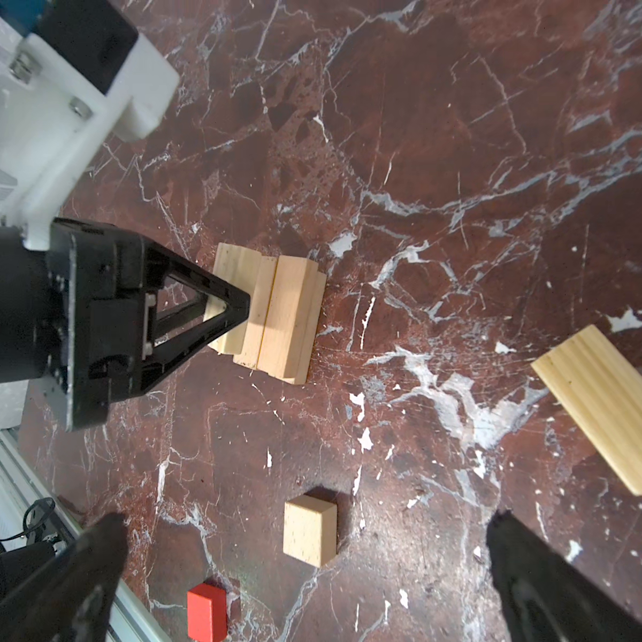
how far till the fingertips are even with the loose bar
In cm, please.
5.5 cm from the fingertips.

